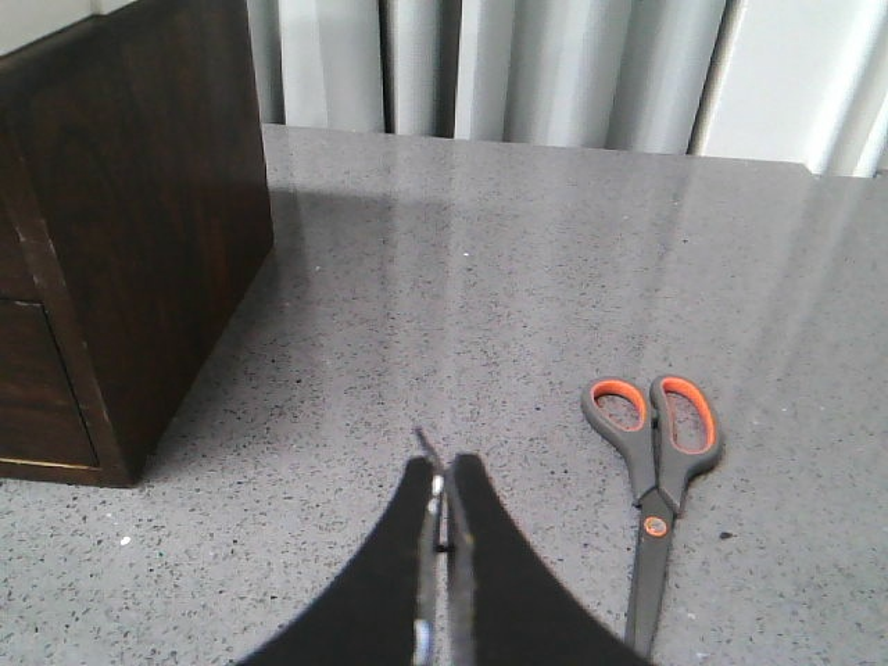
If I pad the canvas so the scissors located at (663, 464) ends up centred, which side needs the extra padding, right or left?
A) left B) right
B
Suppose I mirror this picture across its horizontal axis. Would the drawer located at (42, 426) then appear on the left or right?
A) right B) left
B
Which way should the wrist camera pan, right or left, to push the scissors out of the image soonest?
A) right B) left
B
